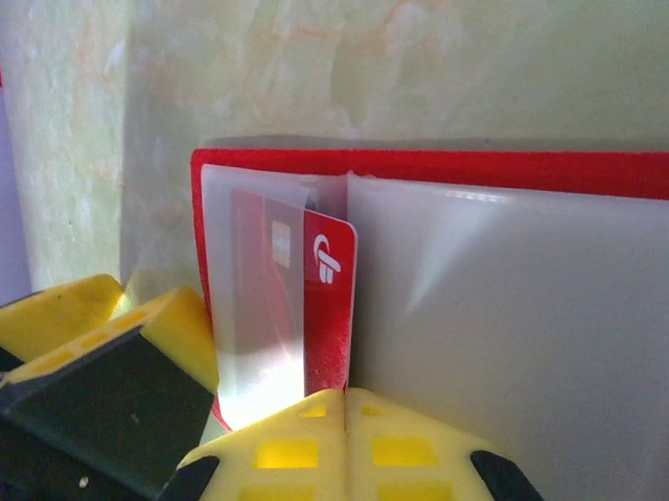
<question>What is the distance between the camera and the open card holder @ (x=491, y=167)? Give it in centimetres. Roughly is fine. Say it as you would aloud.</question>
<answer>Seven centimetres</answer>
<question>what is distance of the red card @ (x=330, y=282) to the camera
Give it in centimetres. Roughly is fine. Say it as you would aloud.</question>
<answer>Ten centimetres</answer>
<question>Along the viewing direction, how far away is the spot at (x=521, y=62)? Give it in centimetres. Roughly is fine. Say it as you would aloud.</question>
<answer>Seven centimetres</answer>
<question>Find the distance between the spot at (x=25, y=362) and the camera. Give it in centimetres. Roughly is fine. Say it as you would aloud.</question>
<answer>Nineteen centimetres</answer>
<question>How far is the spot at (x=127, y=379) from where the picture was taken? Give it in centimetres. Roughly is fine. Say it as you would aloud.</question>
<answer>Twelve centimetres</answer>
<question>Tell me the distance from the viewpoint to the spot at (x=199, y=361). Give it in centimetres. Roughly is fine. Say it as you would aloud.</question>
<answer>Thirteen centimetres</answer>
